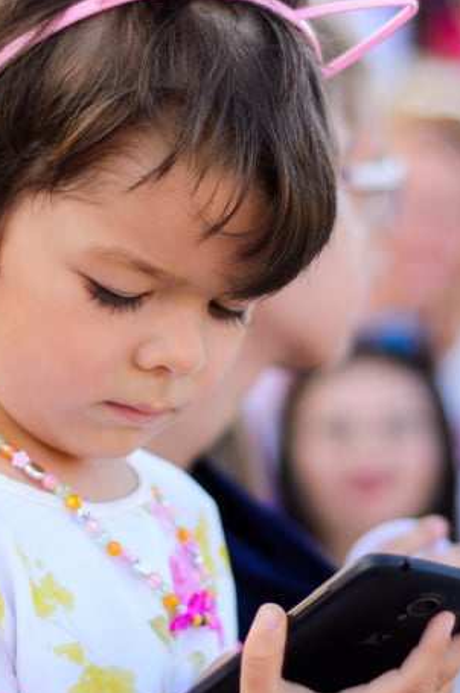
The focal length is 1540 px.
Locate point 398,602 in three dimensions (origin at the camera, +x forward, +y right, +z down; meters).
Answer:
(1.09, 0.12, 0.18)

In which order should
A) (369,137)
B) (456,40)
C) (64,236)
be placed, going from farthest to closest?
1. (456,40)
2. (369,137)
3. (64,236)

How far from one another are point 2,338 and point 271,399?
1517 millimetres

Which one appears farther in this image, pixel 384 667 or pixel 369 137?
pixel 369 137

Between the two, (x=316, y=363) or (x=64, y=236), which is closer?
(x=64, y=236)

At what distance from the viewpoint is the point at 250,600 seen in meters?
1.57

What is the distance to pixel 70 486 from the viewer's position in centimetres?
121

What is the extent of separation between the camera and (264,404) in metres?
2.61

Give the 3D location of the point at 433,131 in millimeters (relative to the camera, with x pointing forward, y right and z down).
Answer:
(3837, 505, -533)

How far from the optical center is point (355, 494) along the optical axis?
95.4 inches

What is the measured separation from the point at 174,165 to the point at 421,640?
1.25ft

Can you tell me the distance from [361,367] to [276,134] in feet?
4.95

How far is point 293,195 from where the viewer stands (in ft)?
3.61

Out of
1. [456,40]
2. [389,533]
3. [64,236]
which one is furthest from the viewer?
[456,40]

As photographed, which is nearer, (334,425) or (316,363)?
(316,363)

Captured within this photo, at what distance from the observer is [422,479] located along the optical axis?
2525 mm

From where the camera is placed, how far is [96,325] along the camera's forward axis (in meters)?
1.09

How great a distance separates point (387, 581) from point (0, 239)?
36cm

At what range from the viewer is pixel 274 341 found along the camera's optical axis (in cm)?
164

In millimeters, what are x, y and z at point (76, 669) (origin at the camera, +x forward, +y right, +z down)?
(1124, -111, 234)

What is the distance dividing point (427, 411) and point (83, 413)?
1.53 m

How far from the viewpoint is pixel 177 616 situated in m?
1.23

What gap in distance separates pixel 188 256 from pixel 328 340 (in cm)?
57
